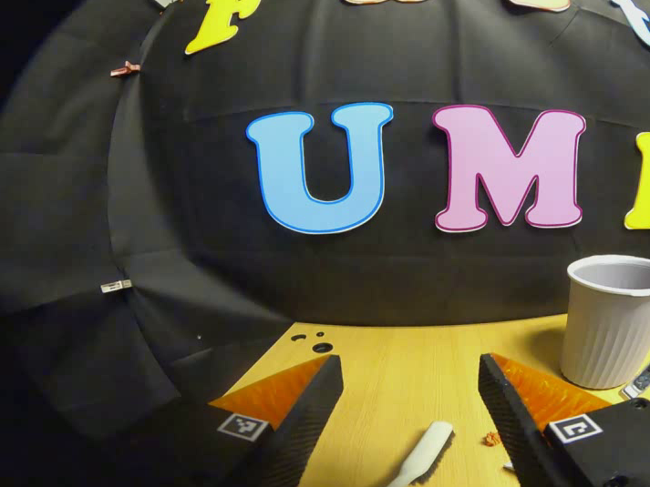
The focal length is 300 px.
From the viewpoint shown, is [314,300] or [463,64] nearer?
[463,64]

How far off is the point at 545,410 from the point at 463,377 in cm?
49.0

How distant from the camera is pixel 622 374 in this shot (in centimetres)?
25.0

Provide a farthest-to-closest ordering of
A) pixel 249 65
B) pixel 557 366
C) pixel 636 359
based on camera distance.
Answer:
pixel 249 65
pixel 557 366
pixel 636 359

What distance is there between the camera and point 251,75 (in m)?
0.57

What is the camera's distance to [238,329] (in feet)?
2.54

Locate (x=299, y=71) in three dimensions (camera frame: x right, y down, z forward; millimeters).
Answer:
(-84, -418, 537)

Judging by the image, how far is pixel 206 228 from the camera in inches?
28.15

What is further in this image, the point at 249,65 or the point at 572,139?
the point at 249,65

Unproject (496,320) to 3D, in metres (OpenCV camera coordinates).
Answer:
(0.418, 0.234, 0.620)

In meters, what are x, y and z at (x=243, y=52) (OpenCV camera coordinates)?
(-0.243, -0.512, 0.557)

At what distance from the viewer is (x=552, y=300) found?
1.816ft

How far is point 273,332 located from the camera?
2.584 ft

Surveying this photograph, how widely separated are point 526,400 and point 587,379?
463mm

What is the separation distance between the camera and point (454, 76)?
17.89 inches

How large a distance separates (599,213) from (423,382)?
593 mm

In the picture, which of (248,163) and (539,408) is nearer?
(539,408)

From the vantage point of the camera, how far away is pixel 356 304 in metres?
0.69

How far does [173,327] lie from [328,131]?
69.1cm

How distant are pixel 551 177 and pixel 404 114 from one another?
35.7 cm

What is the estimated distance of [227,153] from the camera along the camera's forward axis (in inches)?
25.19

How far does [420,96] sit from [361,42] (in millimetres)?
199

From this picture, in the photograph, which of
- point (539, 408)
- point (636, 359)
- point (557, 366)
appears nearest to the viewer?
point (539, 408)
